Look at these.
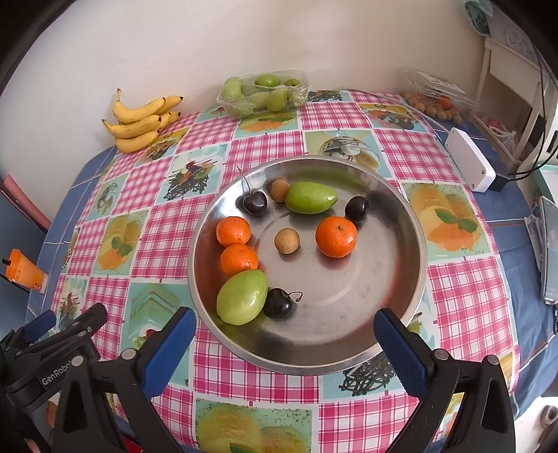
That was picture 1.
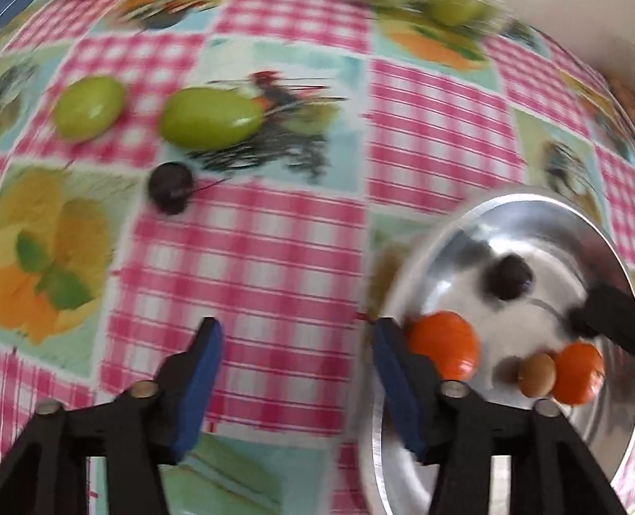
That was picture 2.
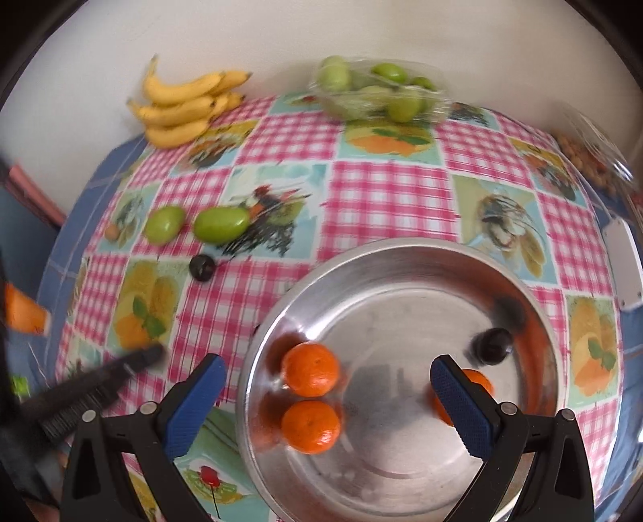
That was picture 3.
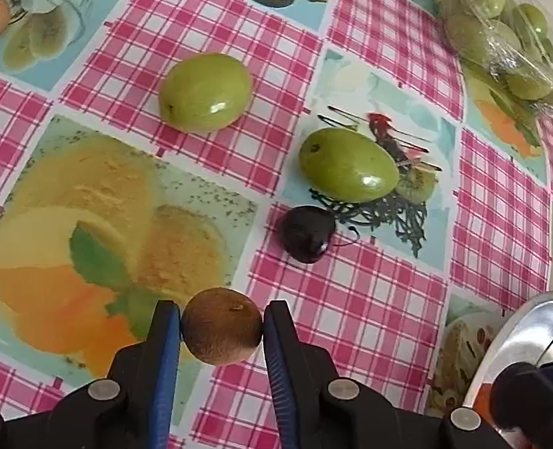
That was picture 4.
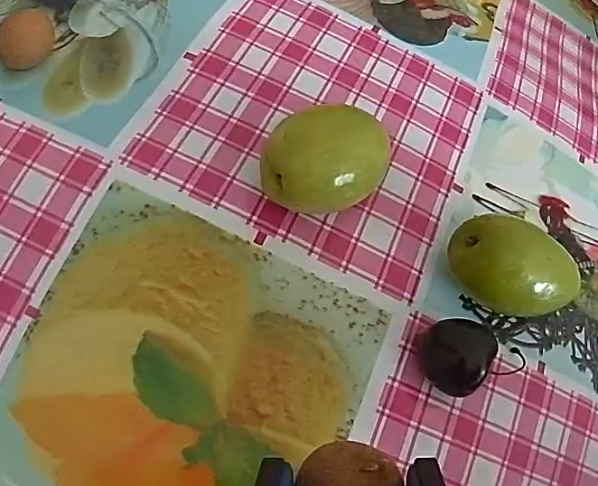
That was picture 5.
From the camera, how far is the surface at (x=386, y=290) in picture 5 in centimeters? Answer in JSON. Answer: {"result_cm": 20.4}
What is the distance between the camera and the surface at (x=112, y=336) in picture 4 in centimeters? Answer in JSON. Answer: {"result_cm": 16.1}
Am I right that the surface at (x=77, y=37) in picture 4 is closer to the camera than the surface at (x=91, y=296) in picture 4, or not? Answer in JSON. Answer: {"result": false}
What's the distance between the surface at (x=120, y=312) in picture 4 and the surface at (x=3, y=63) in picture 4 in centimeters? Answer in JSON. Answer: {"result_cm": 14.9}
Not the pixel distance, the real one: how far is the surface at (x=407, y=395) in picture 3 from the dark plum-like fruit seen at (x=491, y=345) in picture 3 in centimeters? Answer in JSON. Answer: {"result_cm": 7.0}
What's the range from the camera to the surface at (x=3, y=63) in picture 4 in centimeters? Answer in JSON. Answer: {"result_cm": 17.2}
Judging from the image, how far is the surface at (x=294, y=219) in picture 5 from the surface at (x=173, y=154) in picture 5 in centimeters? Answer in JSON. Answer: {"result_cm": 5.2}
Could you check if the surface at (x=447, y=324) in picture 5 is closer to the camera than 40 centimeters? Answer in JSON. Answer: {"result": true}
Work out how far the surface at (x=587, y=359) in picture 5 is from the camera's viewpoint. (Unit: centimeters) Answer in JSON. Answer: {"result_cm": 21.4}
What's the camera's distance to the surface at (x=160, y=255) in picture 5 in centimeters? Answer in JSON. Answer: {"result_cm": 18.7}
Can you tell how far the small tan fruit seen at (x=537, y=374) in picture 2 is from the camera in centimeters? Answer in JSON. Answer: {"result_cm": 14.8}
